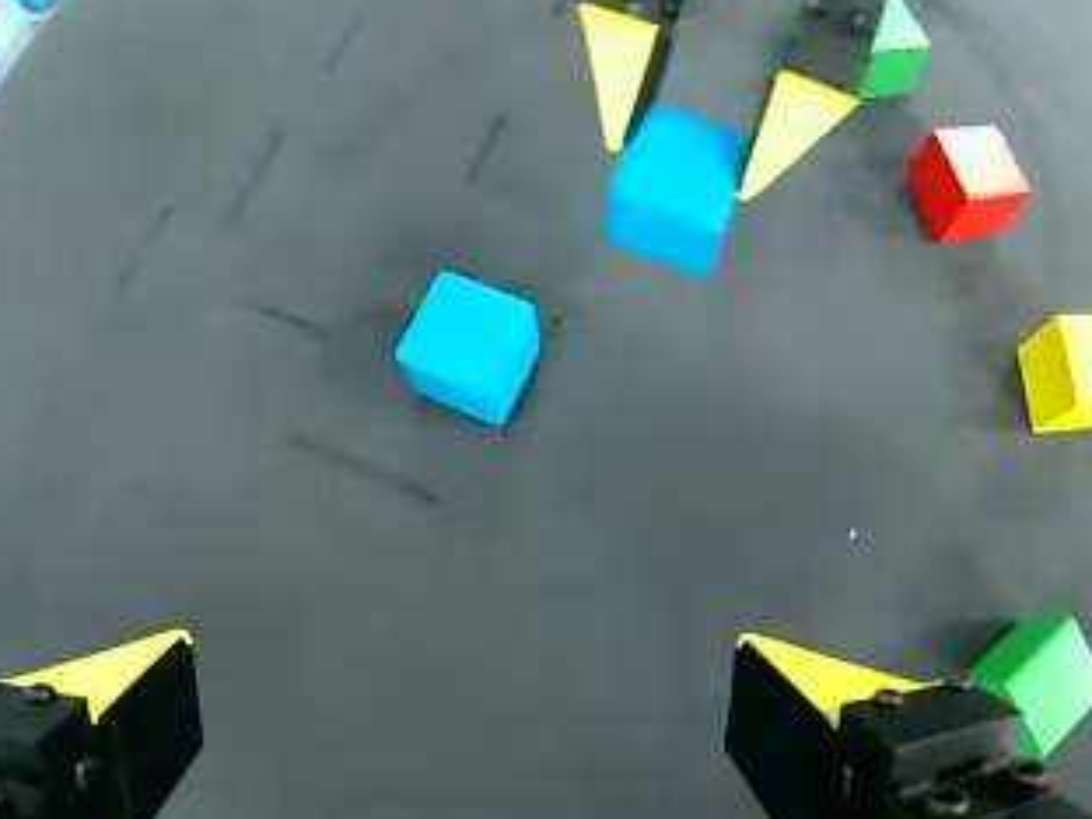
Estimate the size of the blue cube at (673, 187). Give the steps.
Actual size ≈ 3.1 cm
Endpoints: (616, 168), (733, 207)
Apparent size = √((733 − 616)² + (207 − 168)²) = 123 px
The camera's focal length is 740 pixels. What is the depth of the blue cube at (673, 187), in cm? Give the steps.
Depth = focal length × actual size ÷ apparent size = 740 × 3.1 ÷ 123 = 18.7 cm
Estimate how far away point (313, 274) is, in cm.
25.5
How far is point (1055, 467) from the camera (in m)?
0.19
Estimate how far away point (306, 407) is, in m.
0.24
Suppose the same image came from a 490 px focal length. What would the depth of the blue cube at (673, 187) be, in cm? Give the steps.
Depth = focal length × actual size ÷ apparent size = 490 × 3.1 ÷ 123 = 12.3 cm
